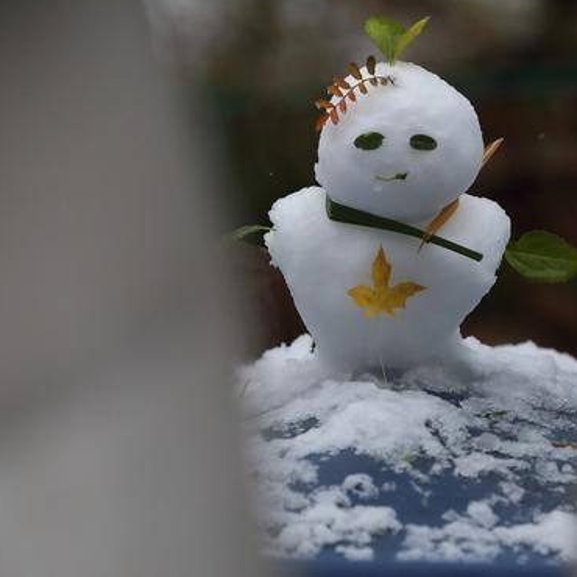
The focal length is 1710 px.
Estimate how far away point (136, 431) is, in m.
0.77
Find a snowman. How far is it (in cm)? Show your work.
Location: (390, 219)
Edge pixels: (378, 368), (409, 28)
Apparent size = sqrt((409 - 378)^2 + (368 - 28)^2) = 341 px
True size: about 26.0 cm
Depth = focal length * true size / apparent size = 1710 * 26.0 / 341 = 130.4 cm
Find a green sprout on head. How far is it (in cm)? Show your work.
Location: (392, 35)
Edge pixels: (367, 35), (424, 27)
Apparent size = sqrt((424 - 367)^2 + (35 - 27)^2) = 58 px
True size: about 4.4 cm
Depth = focal length * true size / apparent size = 1710 * 4.4 / 58 = 129.7 cm
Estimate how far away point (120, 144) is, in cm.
77.3
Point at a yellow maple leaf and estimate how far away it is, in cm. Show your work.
Location: (382, 290)
Edge pixels: (357, 304), (412, 281)
Apparent size = sqrt((412 - 357)^2 + (304 - 281)^2) = 60 px
True size: about 4.5 cm
Depth = focal length * true size / apparent size = 1710 * 4.5 / 60 = 128.2 cm
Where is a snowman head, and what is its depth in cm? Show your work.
Location: (401, 147)
Edge pixels: (325, 187), (473, 109)
Apparent size = sqrt((473 - 325)^2 + (187 - 109)^2) = 167 px
True size: about 12.5 cm
Depth = focal length * true size / apparent size = 1710 * 12.5 / 167 = 128.0 cm
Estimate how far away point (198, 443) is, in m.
0.77
